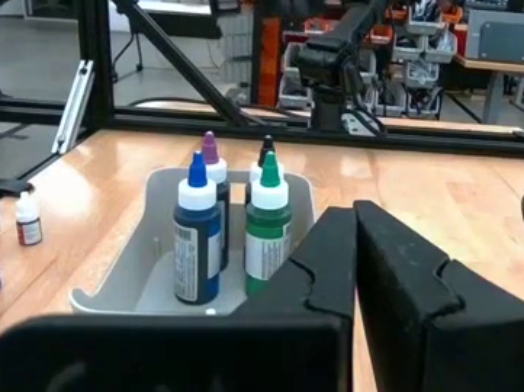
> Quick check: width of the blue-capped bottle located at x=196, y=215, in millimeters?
32 mm.
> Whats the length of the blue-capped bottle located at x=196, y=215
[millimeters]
119 mm.
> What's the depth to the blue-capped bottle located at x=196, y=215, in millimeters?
336 mm.
